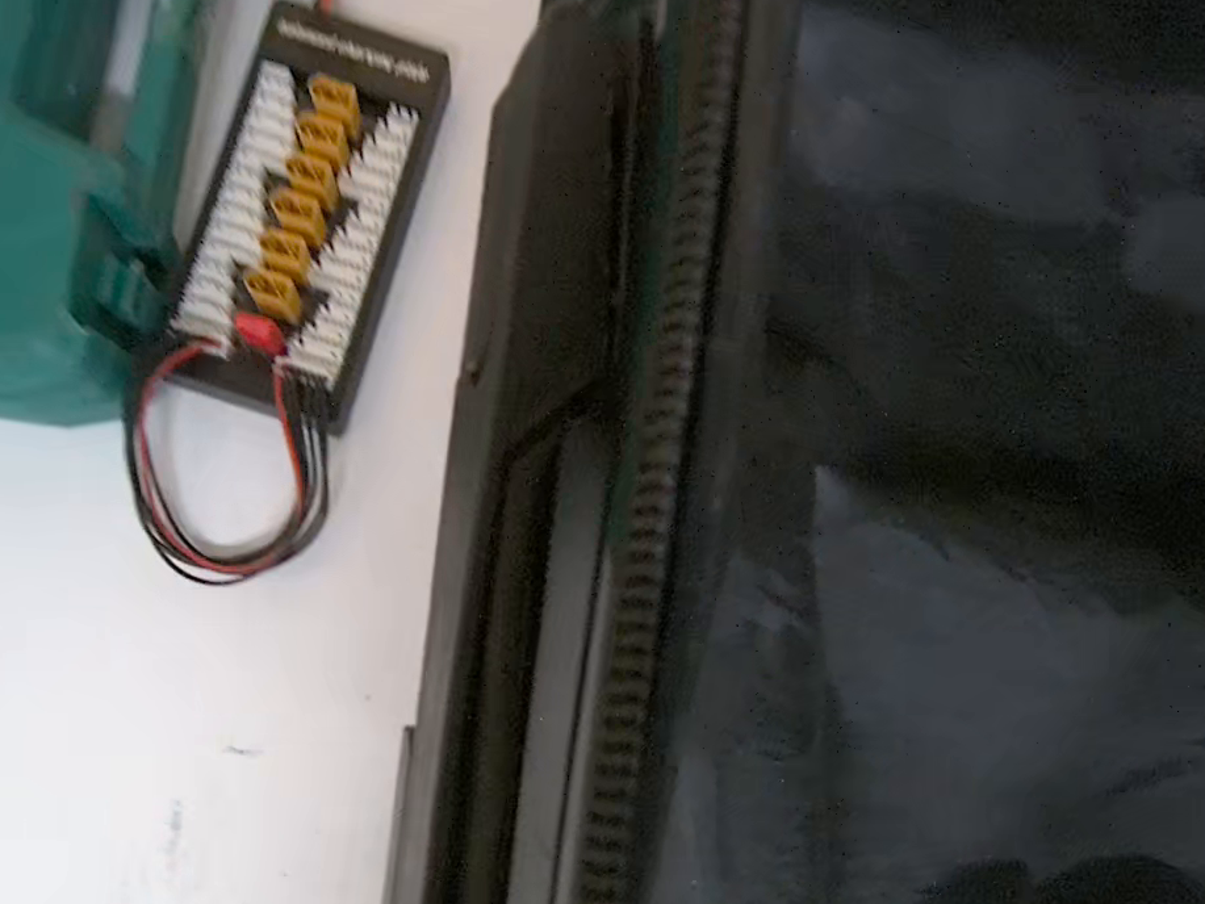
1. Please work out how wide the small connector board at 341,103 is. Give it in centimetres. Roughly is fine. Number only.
7
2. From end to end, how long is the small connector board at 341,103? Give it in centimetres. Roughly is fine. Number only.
14
